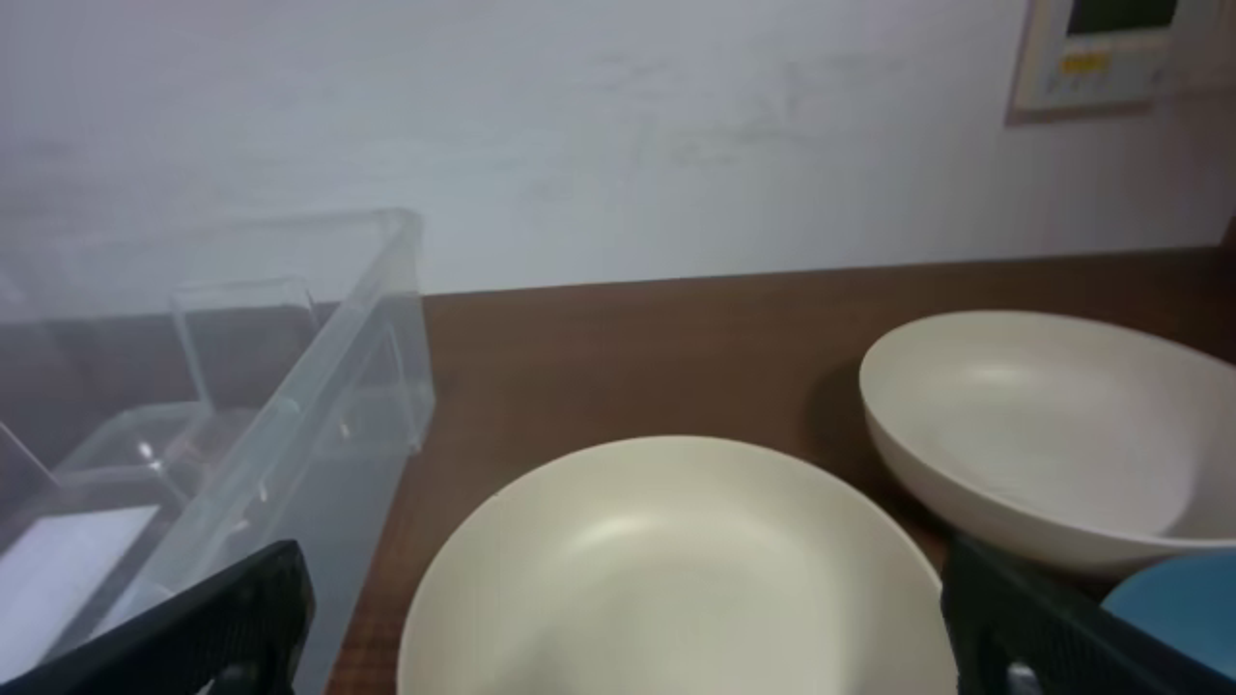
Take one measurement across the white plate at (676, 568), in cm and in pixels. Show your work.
True span ≈ 20.0 cm
Edges: (433, 565), (927, 565)
Span in the image = 927 - 433 = 494 px
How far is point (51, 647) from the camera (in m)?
0.298
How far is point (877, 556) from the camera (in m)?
0.265
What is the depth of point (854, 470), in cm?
36.6
